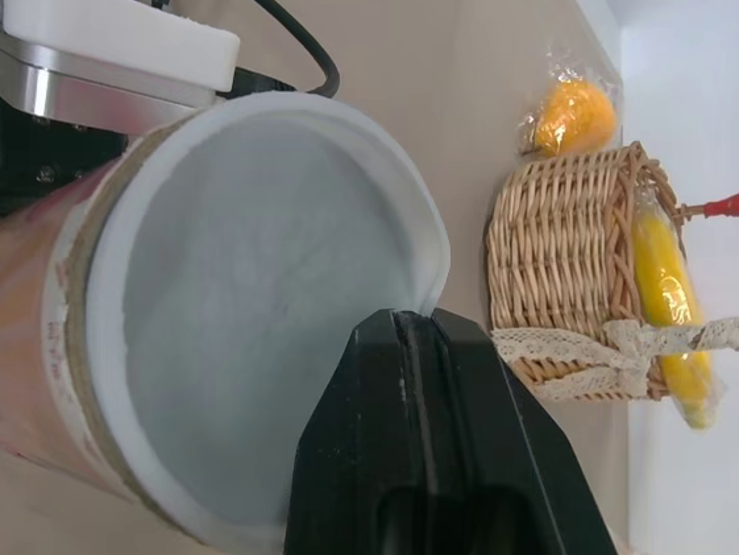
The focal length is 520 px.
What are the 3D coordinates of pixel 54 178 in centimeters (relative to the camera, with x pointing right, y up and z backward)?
(-9.0, 2.8, -14.7)

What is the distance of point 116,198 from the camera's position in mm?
63

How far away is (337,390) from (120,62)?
0.083m

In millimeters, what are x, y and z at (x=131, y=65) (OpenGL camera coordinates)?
(-50, 44, -108)

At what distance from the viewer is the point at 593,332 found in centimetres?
34.6

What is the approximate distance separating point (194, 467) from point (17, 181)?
0.114 meters

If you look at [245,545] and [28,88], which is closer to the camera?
[245,545]

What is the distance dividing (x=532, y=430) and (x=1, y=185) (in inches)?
6.06

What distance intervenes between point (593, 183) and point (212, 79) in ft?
1.026

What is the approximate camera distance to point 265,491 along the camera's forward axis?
0.084 m

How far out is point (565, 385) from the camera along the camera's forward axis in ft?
1.245

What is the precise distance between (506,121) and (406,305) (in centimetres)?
40.1

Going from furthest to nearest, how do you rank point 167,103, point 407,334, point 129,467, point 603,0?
point 603,0
point 167,103
point 407,334
point 129,467

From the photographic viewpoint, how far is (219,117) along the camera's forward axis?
71 millimetres

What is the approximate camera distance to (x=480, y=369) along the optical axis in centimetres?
7.2

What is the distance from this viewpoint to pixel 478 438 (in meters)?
0.060

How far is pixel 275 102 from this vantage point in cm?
7.5

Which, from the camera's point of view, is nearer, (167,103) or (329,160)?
(329,160)

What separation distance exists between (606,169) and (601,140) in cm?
13.0

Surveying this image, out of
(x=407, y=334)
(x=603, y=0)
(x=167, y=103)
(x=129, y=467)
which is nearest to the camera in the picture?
(x=129, y=467)

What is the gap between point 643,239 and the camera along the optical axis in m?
0.394

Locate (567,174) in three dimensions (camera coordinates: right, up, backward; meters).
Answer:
(0.146, 0.076, -0.381)

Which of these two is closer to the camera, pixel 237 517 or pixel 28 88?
pixel 237 517
